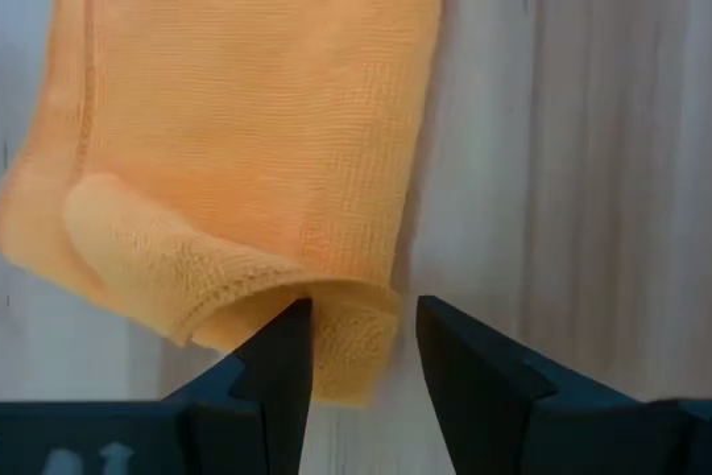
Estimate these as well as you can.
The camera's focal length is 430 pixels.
Where does the yellow towel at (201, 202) sit laterally compared with the fingertips? No need to be exact.
5 centimetres left.

gripper pushed 3 centimetres where it points... still short of the yellow towel? Answer yes or no.
Yes.

